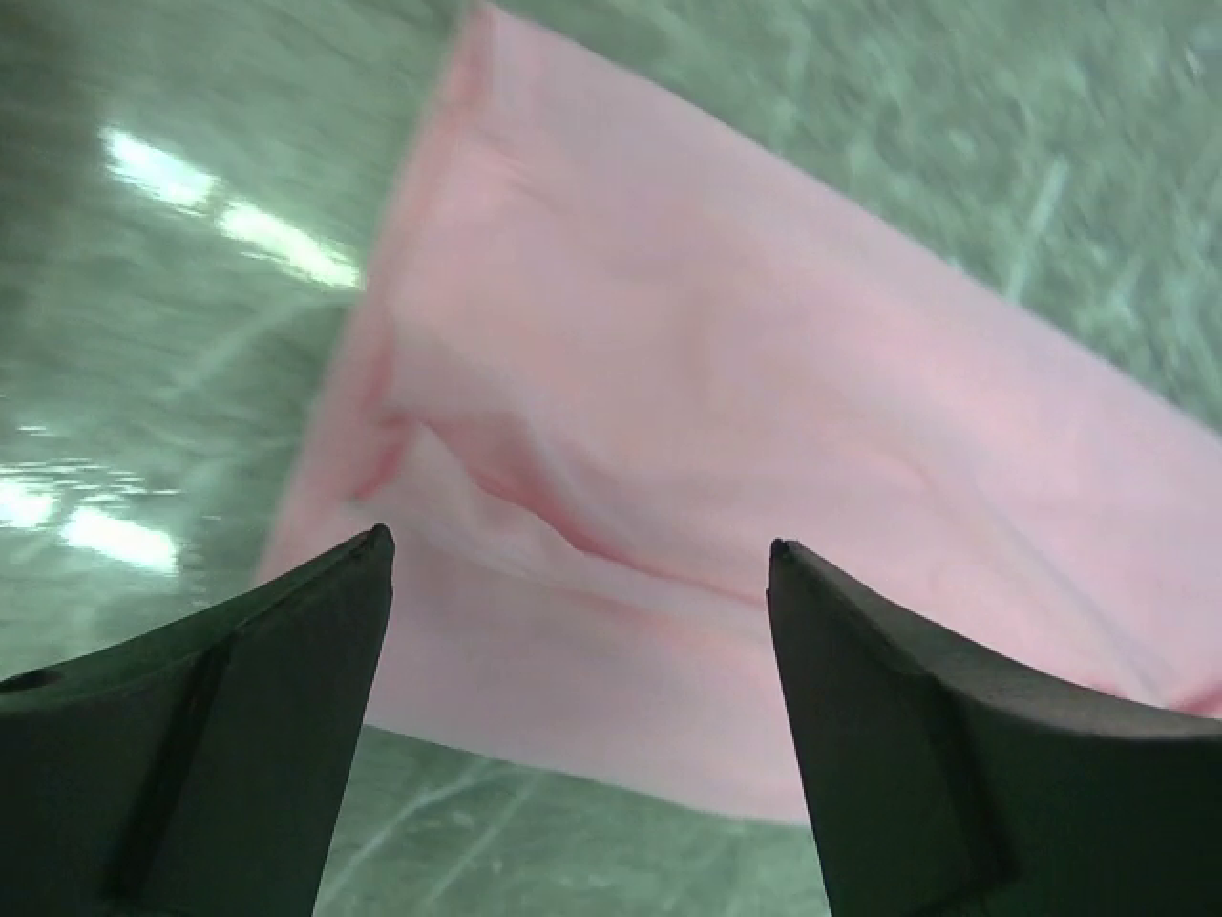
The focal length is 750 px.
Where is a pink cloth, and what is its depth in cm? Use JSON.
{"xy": [634, 358], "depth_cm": 24.1}
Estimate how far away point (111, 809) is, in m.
0.066
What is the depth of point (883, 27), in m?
0.255
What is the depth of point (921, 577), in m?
0.302
